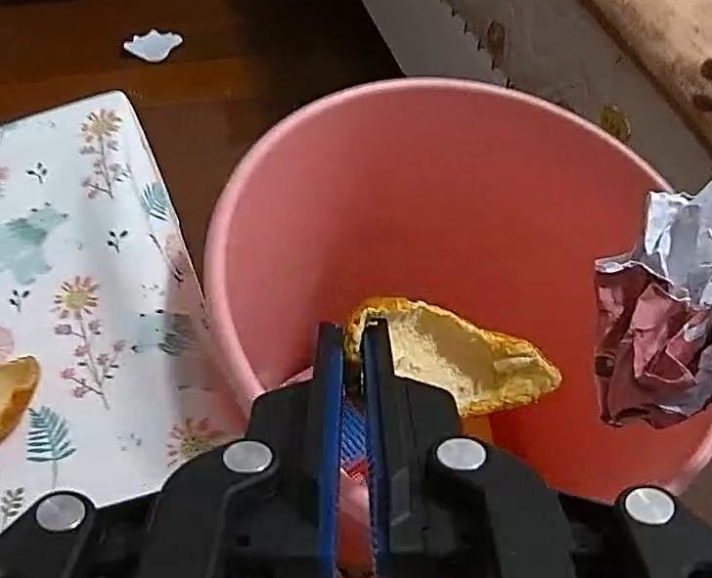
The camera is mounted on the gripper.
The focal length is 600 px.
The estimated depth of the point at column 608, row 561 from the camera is 2.8 inches.
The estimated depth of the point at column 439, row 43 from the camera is 31.9 inches.
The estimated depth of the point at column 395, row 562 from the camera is 2.8 inches.
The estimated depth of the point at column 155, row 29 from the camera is 43.0 inches.
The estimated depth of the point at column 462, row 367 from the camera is 5.9 inches.
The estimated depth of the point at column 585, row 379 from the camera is 12.7 inches.
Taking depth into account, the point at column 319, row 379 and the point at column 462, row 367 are 2.2 inches apart.
